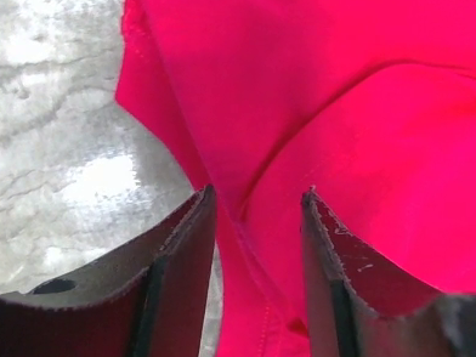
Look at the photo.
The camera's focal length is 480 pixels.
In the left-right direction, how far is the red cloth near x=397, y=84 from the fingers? 0.049m to the right, approximately.
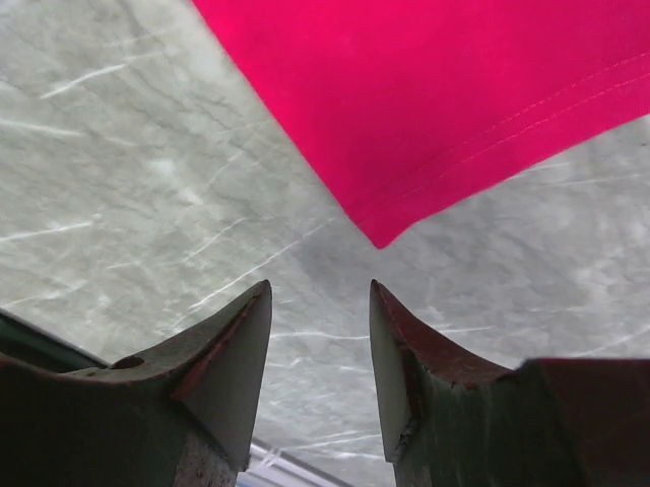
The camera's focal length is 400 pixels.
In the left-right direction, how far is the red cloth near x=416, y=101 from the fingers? 0.032m to the right, approximately.
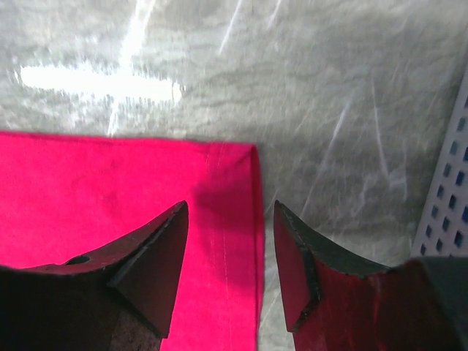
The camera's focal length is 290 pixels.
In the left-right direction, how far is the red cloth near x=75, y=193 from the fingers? 0.089m to the left, approximately.
